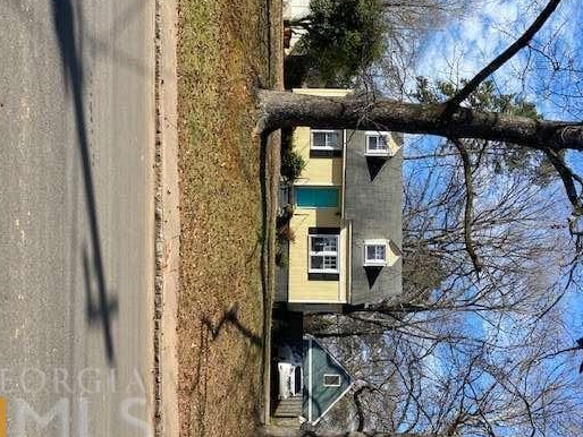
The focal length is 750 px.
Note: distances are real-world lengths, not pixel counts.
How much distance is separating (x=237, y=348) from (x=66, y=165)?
7221mm

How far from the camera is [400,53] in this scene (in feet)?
83.9

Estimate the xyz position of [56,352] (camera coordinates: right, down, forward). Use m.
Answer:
(-2.13, 1.21, 6.76)

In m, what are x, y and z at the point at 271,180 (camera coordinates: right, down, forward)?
(-0.45, -0.85, 16.78)

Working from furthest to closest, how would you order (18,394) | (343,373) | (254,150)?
1. (343,373)
2. (254,150)
3. (18,394)

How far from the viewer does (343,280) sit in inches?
925

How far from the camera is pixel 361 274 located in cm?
2351

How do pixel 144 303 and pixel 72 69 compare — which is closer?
pixel 72 69

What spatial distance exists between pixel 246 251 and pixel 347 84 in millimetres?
14087

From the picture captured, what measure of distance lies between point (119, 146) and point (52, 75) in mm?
1916

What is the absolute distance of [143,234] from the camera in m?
9.43

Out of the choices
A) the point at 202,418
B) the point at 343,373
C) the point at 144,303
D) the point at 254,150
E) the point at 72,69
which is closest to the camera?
the point at 72,69

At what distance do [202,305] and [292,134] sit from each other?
12.1 metres

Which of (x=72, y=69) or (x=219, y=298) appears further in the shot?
(x=219, y=298)

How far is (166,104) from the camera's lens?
1015cm

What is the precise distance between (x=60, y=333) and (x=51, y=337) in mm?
204

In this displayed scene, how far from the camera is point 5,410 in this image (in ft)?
19.3

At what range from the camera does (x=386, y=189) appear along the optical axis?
23.4 m

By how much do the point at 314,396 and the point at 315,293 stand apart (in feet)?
14.3

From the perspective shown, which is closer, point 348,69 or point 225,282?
point 225,282

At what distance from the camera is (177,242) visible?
1051cm

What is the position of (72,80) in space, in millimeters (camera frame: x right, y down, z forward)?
(-2162, -1358, 7318)

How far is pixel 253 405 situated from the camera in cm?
1517
